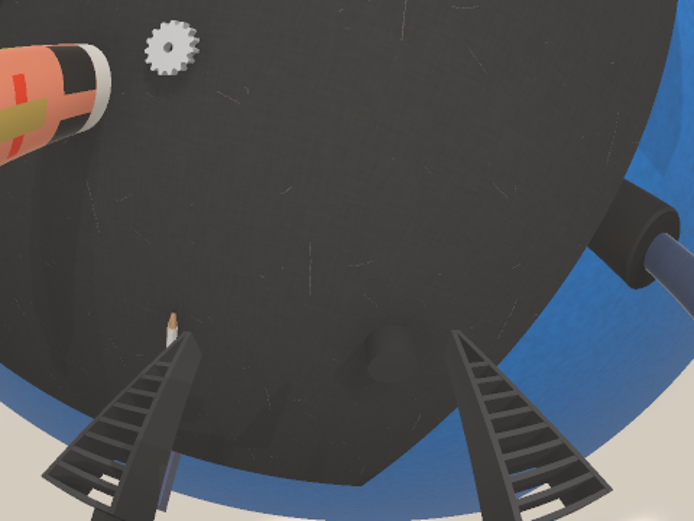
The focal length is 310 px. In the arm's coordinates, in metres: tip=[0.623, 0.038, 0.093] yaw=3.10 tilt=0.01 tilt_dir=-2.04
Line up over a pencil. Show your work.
Pencil: pixel (172, 329)
Where the gripper would land: (325, 233)
Offset right in the picture ≈ -0.134 m
Offset up in the picture ≈ -0.080 m
Picture right, in the arm's axes = (cos(yaw), sin(yaw)) = (cos(3.10), sin(3.10)) = (-0.999, 0.042)
Picture up, in the arm's axes = (-sin(yaw), cos(yaw)) = (-0.042, -0.999)
Move = offset right × picture right + offset up × picture up = -0.134 × (-0.999, 0.042) + (-0.080) × (-0.042, -0.999) = (0.137, 0.074) m
Goal = tip + move = (0.623, 0.038) + (0.137, 0.074) = (0.760, 0.112) m
Length of the move = √(0.137² + 0.074²) = 0.156 m
Lined up to begin with (within 0.02 m)? 0.156 ≥ 0.02, so no
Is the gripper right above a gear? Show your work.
Gear: pixel (164, 48)
Where the gripper would land: (325, 233)
Offset right in the picture ≈ -0.086 m
Offset up in the picture ≈ 0.125 m
Picture right, in the arm's axes = (cos(yaw), sin(yaw)) = (cos(3.10), sin(3.10)) = (-0.999, 0.042)
Picture up, in the arm's axes = (-sin(yaw), cos(yaw)) = (-0.042, -0.999)
Move = offset right × picture right + offset up × picture up = -0.086 × (-0.999, 0.042) + 0.125 × (-0.042, -0.999) = (0.081, -0.128) m
Goal = tip + move = (0.623, 0.038) + (0.081, -0.128) = (0.704, -0.090) m
Length of the move = √(0.081² + (-0.128)²) = 0.151 m
Lined up (within 0.02 m)? 0.151 ≥ 0.02, so no
